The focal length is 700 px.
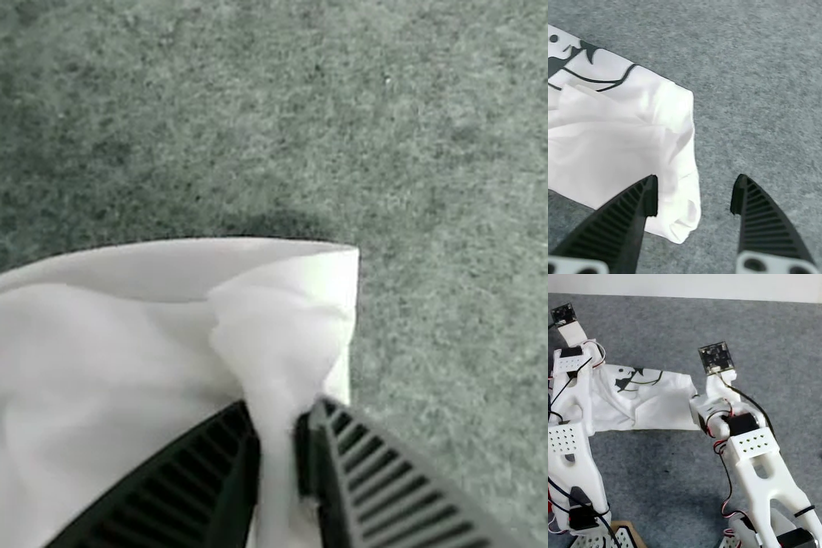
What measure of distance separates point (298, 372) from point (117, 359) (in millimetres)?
37

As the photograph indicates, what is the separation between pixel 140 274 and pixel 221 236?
2.0 cm

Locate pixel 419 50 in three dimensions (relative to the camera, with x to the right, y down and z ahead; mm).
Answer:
(30, -46, 145)

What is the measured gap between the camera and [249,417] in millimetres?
138

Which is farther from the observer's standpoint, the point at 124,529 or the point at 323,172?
the point at 323,172

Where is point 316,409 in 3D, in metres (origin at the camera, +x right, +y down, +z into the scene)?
(0.008, 0.027, 0.138)

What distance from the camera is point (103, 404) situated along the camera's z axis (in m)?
0.14

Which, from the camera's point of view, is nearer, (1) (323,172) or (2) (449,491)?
(2) (449,491)

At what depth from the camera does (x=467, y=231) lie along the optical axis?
0.453 feet

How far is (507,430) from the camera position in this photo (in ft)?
0.43

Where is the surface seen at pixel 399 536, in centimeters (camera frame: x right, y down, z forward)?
(1.8, 3.8, 9.9)

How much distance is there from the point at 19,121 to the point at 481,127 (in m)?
0.09

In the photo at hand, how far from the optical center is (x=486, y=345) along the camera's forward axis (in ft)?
0.44

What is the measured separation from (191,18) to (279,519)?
0.333 feet

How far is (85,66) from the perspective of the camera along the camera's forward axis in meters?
0.14

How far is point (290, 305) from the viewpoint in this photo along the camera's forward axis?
0.478 ft

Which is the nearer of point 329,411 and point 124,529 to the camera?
point 124,529

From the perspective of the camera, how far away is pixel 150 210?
0.13 m

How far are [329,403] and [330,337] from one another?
14 mm

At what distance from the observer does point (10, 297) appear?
0.462 feet

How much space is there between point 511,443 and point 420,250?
0.135 ft
